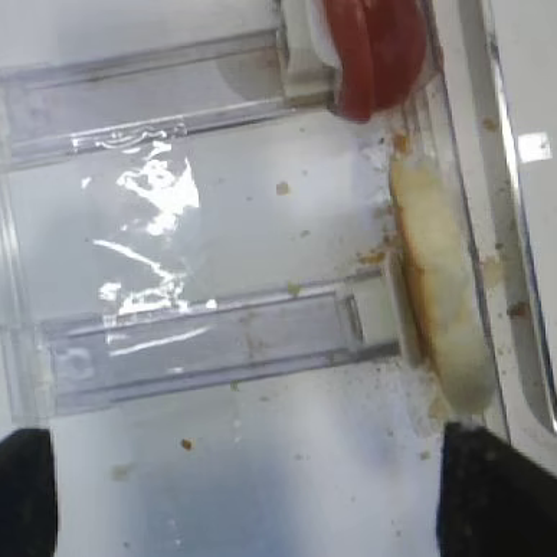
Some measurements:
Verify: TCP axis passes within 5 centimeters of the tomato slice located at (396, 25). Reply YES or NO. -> NO
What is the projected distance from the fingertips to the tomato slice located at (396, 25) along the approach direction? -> roughly 14.3 centimeters
